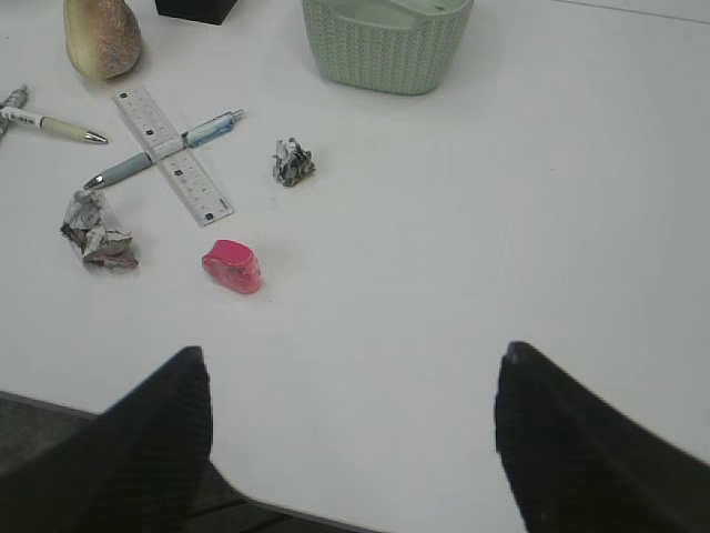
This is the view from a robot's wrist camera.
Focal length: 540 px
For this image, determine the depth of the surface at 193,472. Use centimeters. 10.6 cm
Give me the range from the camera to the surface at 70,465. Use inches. 3.0 in
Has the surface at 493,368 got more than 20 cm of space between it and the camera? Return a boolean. True
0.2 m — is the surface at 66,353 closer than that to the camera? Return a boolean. False
